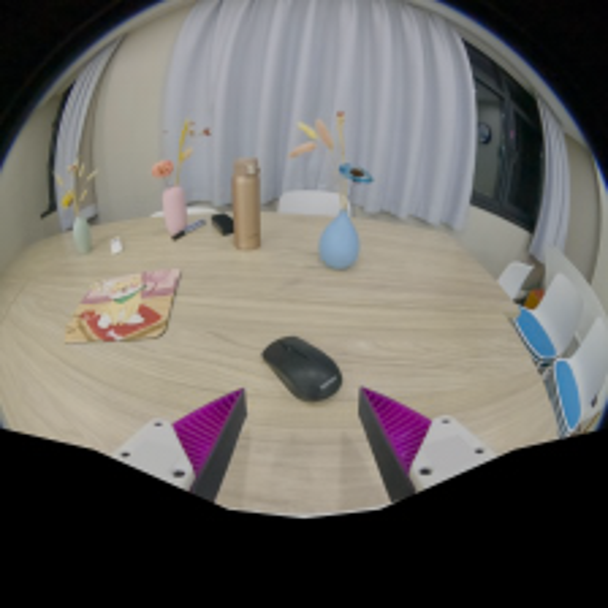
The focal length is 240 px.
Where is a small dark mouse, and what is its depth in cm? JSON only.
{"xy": [308, 375], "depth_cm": 26.0}
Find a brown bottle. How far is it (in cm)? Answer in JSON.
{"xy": [245, 177], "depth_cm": 44.0}
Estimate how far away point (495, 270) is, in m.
1.42
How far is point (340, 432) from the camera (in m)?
0.23
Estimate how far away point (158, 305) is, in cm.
36.3
